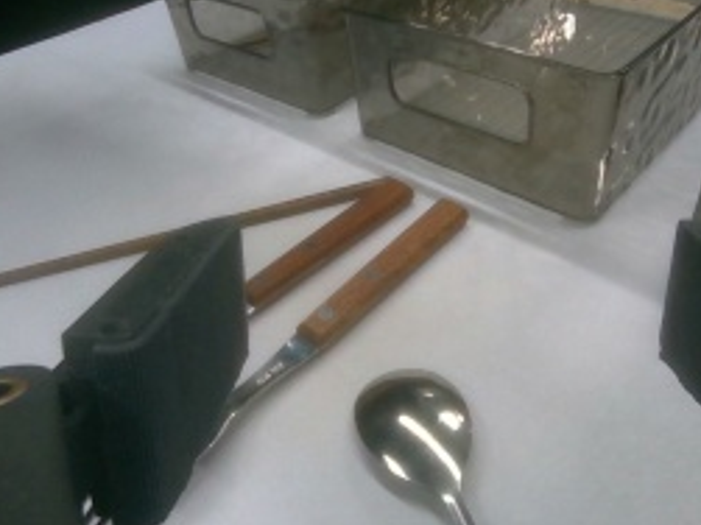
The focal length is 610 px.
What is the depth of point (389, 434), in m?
0.200
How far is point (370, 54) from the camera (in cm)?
31.5
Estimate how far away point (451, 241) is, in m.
0.281
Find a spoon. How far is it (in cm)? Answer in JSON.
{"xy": [414, 425], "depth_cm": 20.2}
